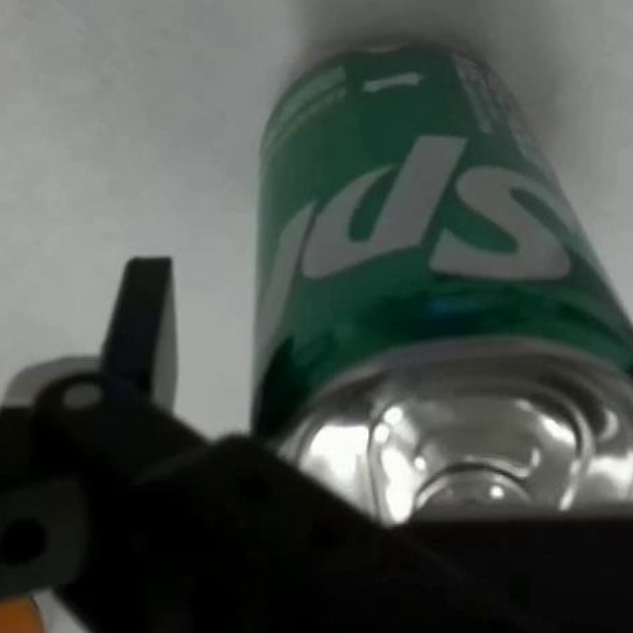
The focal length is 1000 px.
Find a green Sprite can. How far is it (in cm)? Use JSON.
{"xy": [461, 390], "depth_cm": 11.9}
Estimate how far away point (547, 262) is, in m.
0.13
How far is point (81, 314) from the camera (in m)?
0.24
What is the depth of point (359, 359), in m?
0.12
